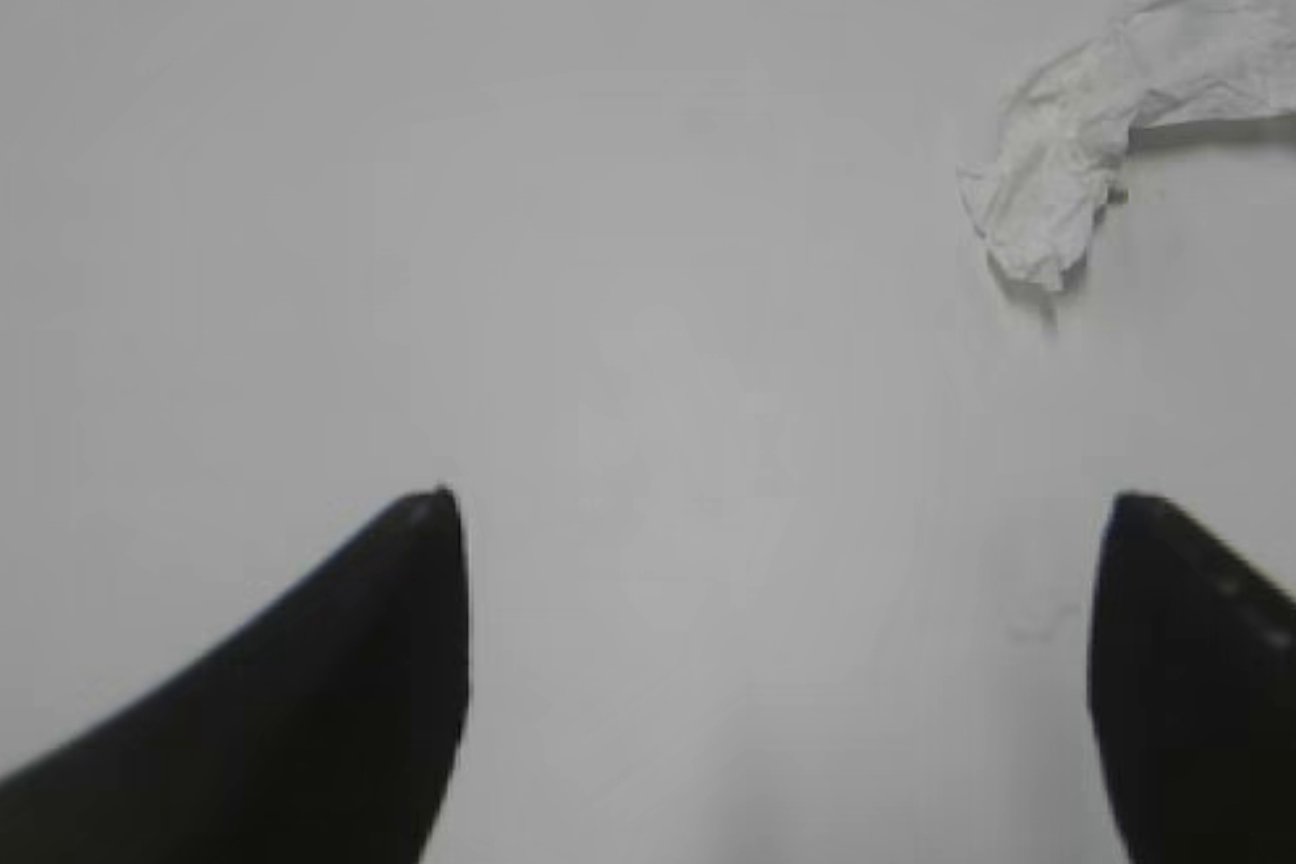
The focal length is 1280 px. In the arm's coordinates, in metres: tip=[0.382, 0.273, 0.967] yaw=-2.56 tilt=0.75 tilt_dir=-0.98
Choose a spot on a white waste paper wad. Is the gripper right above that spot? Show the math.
White waste paper wad: pixel (1203, 51)
Going straight down, the gripper lands at: (764, 715)
Offset right in the image: about 0.123 m
Offset up in the image: about 0.179 m
Image right, in the arm's axes = (cos(yaw), sin(yaw)) = (cos(-2.56), sin(-2.56)) = (-0.836, -0.549)
Image up, in the arm's axes = (-sin(yaw), cos(yaw)) = (0.549, -0.836)
Move = offset right * image right + offset up * image up = 0.123 * (-0.836, -0.549) + 0.179 * (0.549, -0.836) = (-0.005, -0.217) m
Goal = tip + move = (0.382, 0.273) + (-0.005, -0.217) = (0.377, 0.056) m
Length of the move = sqrt((-0.005)^2 + (-0.217)^2) = 0.217 m
Lined up (within 0.02 m)? 0.217 >= 0.02, so no
